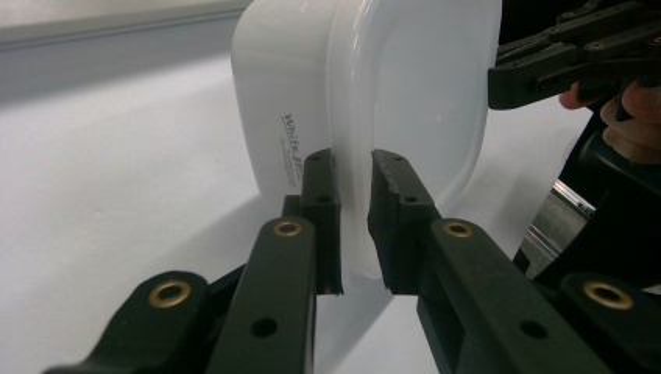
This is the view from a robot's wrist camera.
(1) So how far away from us is pixel (562, 116) in this picture? Roughly is fine.
Solution: It's roughly 0.42 m from the lens.
(2) So how far away from us is pixel (529, 165) in this picture? Roughly is fine.
Solution: It's roughly 0.33 m from the lens.
(3) So how far away from us is the container wall at (292, 147) in this picture? Roughly is fine.
Solution: It's roughly 0.13 m from the lens.
(4) So how far away from us is pixel (498, 198) in this picture? Roughly is fine.
Solution: It's roughly 0.28 m from the lens.
(5) So how far away from us is pixel (523, 156) in this picture? Roughly is fine.
Solution: It's roughly 0.34 m from the lens.
(6) So how far away from us is pixel (455, 351) in this picture? Roughly is fine.
Solution: It's roughly 0.07 m from the lens.
(7) From this vantage point, how far off is pixel (388, 75)? Roughly is fine.
Solution: Maybe 0.13 m.
